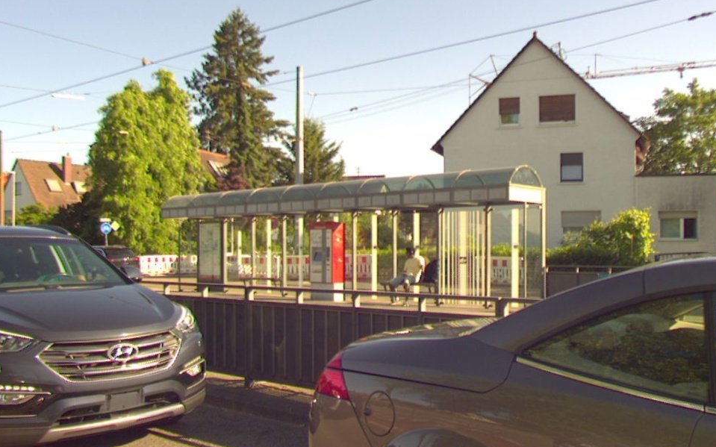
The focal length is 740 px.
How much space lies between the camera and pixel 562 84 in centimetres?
3568

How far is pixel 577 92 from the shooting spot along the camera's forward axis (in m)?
35.5

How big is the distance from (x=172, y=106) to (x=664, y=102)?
117ft

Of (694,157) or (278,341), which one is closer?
(278,341)

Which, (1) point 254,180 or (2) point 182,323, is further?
(1) point 254,180

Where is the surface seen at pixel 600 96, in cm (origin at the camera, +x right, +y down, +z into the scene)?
(1157, -587, 3501)

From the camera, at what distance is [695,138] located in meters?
56.9

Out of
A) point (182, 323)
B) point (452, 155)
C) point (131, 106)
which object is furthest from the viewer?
point (131, 106)

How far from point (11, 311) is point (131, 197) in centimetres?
4161

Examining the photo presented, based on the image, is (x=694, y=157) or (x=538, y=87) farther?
(x=694, y=157)

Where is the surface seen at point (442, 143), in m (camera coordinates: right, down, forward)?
(4.28, -3.90, 37.50)

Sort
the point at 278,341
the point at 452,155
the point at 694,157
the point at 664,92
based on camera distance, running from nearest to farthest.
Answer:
the point at 278,341 < the point at 452,155 < the point at 694,157 < the point at 664,92

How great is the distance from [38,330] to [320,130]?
60.4 metres

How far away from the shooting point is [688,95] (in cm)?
5333

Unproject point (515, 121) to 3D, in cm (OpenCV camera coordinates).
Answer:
(787, -493, 3681)

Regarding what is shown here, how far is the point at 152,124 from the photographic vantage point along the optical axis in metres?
47.2

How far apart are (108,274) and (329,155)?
59.9 metres

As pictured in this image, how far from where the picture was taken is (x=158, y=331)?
545 cm

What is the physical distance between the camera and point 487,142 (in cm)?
3676

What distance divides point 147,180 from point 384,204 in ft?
103

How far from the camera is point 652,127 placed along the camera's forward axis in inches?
2155

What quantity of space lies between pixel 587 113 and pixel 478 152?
5487 mm

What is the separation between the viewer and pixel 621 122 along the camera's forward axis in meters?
34.7
